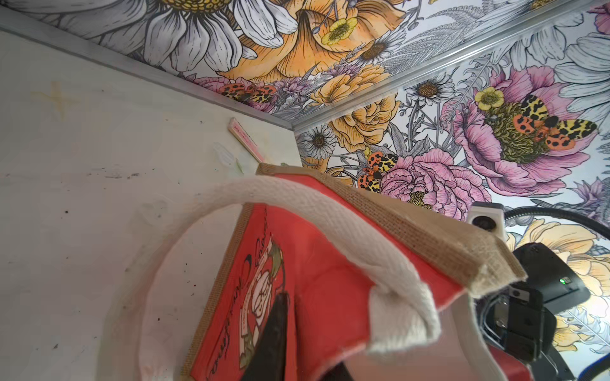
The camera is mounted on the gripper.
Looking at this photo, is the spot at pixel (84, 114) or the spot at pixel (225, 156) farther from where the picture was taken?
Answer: The spot at pixel (225, 156)
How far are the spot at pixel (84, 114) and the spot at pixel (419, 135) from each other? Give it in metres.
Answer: Approx. 0.748 m
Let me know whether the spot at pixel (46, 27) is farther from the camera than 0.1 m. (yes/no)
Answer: Yes
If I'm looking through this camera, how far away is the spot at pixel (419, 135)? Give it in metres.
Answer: Approx. 0.666 m
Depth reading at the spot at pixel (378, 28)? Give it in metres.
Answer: Approx. 0.407 m
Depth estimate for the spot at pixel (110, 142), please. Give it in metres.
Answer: Approx. 0.235 m
